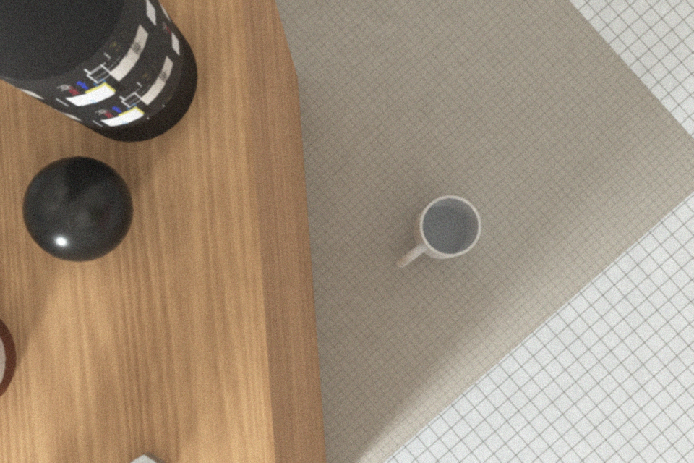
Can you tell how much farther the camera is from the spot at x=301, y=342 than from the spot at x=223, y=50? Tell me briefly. Something like 26.8 centimeters.
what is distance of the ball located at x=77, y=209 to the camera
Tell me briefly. Somewhere near 42.2 centimeters.
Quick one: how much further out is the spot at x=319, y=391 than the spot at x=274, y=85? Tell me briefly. 31.7 centimeters more distance.
